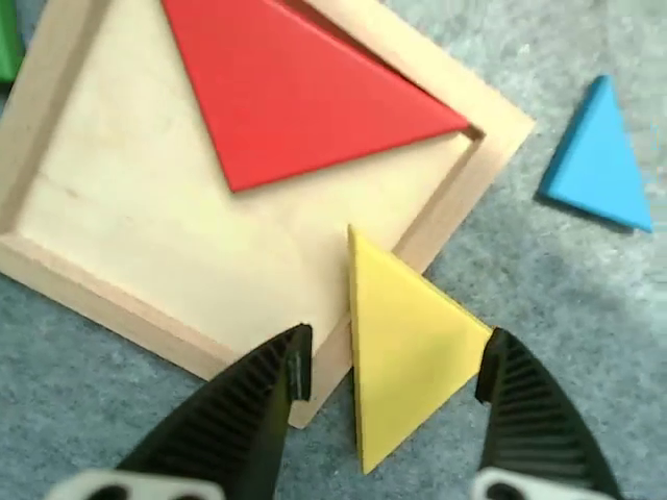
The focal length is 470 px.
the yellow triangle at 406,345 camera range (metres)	0.140
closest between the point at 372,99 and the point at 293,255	point at 372,99
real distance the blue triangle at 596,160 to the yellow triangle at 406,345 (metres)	0.075
